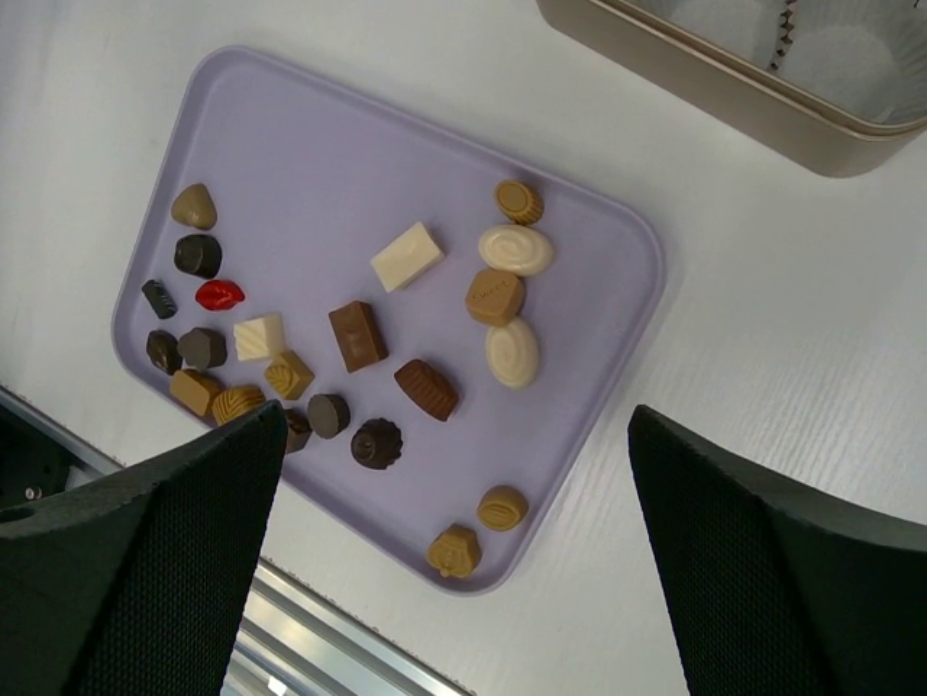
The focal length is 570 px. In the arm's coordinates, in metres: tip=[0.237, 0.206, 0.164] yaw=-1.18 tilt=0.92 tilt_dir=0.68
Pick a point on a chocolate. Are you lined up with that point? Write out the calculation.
Chocolate: at (378, 441)
Spot straight below the gripper: (562, 381)
Gap right in the image ≈ -0.097 m
Gap up in the image ≈ -0.034 m
Image right, in the arm's axes = (cos(yaw), sin(yaw)) = (cos(-1.18), sin(-1.18)) = (0.381, -0.925)
Image up, in the arm's axes = (-sin(yaw), cos(yaw)) = (0.925, 0.381)
Move = gap right × image right + gap up × image up = -0.097 × (0.381, -0.925) + (-0.034) × (0.925, 0.381) = (-0.068, 0.077) m
Goal = tip + move = (0.237, 0.206) + (-0.068, 0.077) = (0.169, 0.283) m
Distance to move = √((-0.068)² + 0.077²) = 0.103 m
Lined up (within 0.02 m)? 0.103 ≥ 0.02, so no
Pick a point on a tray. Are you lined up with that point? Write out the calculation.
Tray: at (316, 173)
Spot straight below the gripper: (562, 381)
Gap right in the image ≈ -0.144 m
Gap up in the image ≈ 0.119 m
Image right, in the arm's axes = (cos(yaw), sin(yaw)) = (cos(-1.18), sin(-1.18)) = (0.381, -0.925)
Image up, in the arm's axes = (-sin(yaw), cos(yaw)) = (0.925, 0.381)
Move = gap right × image right + gap up × image up = -0.144 × (0.381, -0.925) + 0.119 × (0.925, 0.381) = (0.055, 0.179) m
Goal = tip + move = (0.237, 0.206) + (0.055, 0.179) = (0.292, 0.385) m
Distance to move = √(0.055² + 0.179²) = 0.187 m
Lined up (within 0.02 m)? 0.187 ≥ 0.02, so no
